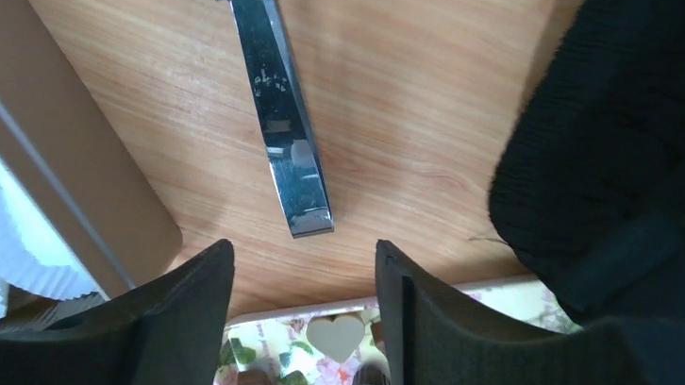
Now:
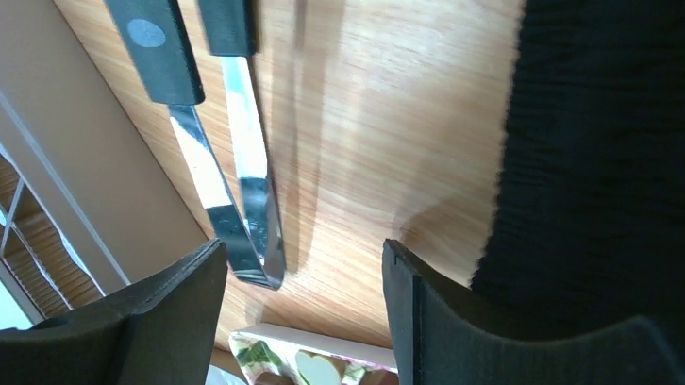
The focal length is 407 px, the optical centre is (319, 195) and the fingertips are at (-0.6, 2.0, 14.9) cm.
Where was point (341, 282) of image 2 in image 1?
[364, 240]
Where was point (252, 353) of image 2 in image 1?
[221, 356]
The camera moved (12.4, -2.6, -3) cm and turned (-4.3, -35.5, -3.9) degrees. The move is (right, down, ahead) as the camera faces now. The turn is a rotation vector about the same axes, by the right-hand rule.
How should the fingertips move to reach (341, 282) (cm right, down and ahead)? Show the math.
In image 1: (364, 240)
Lens distortion: small
Corrected for the turn = (364, 240) rotated by (4.3, 35.5, 3.9) degrees = (677, 232)
Parallax in x = 677 - 341 = 336 px
Pixels from centre = 677 - 319 = 358 px
Depth = (focal length · move right - pixels from centre · move ahead) / parallax = (407 · 12.4 - 358 · (-3)) / 336 = (5046.8 - (-1074)) / 336 = 6120.8 / 336 = 18.2 cm
Right of the camera = (x - centre x) · depth / focal length = (341 - 319) · 18.2 / 407 = 1.0 cm
Down from the camera = (y - centre y) · depth / focal length = (282 - 195) · 18.2 / 407 = 3.9 cm
From the fingertips = (right, down, depth) - fingertips = (1.0, 3.9, 18.2) - (-0.6, 2.0, 14.9) = (1.6, 1.9, 3.3) cm
If I closed now, would that point be between the fingertips? no
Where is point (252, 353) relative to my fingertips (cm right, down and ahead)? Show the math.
In image 1: (221, 356)
Lens distortion: small
Corrected for the turn = (221, 356) rotated by (4.3, 35.5, 3.9) degrees = (472, 328)
Parallax in x = 472 - 252 = 220 px
Pixels from centre = 472 - 319 = 153 px
Depth = (focal length · move right - pixels from centre · move ahead) / parallax = (407 · 12.4 - 153 · (-3)) / 220 = (5046.8 - (-459)) / 220 = 5505.8 / 220 = 25.0 cm
Right of the camera = (x - centre x) · depth / focal length = (252 - 319) · 25.0 / 407 = -4.1 cm
Down from the camera = (y - centre y) · depth / focal length = (353 - 195) · 25.0 / 407 = 9.7 cm
From the fingertips = (right, down, depth) - fingertips = (-4.1, 9.7, 25.0) - (-0.6, 2.0, 14.9) = (-3.5, 7.7, 10.1) cm
If I closed now, would that point be between the fingertips? no
